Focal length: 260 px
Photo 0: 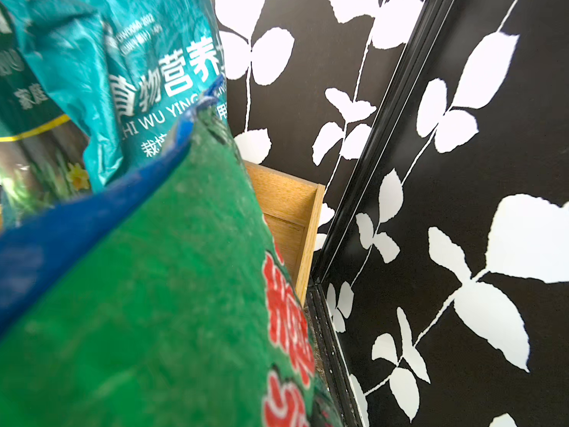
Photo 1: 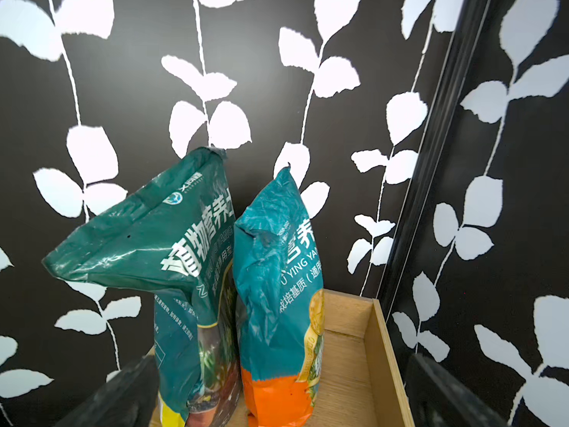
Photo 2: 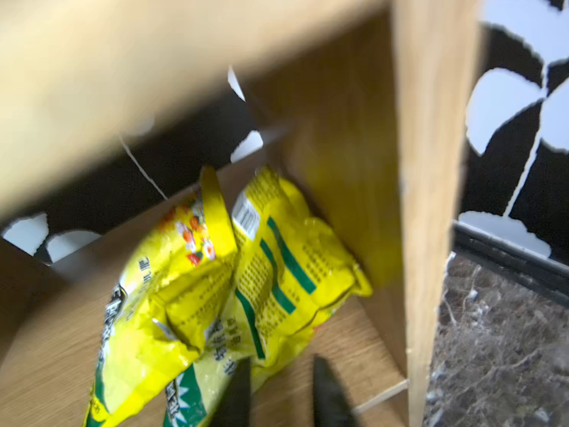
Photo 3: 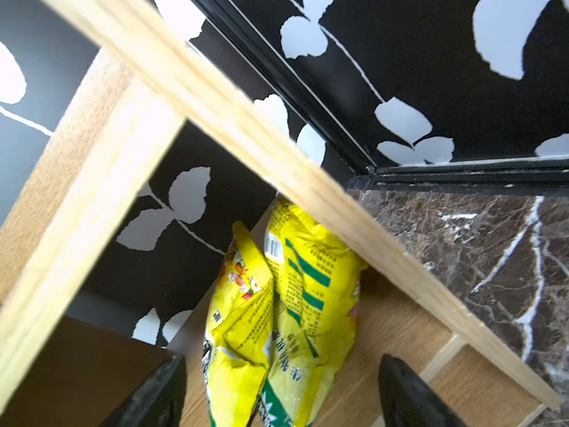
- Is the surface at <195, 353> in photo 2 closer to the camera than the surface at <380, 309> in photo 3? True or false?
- True.
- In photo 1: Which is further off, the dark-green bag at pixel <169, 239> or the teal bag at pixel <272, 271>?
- The teal bag.
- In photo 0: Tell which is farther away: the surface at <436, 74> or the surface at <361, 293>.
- The surface at <361, 293>.
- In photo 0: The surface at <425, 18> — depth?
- About 441mm.
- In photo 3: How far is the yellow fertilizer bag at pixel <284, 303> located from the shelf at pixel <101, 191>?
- About 108mm.
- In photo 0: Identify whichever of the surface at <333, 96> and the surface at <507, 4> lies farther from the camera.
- The surface at <333, 96>.
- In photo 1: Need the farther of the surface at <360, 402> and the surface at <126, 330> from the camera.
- The surface at <126, 330>.
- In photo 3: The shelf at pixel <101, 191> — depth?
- About 62mm.
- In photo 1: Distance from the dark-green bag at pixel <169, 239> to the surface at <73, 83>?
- About 362mm.
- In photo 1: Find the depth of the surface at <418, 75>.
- About 533mm.
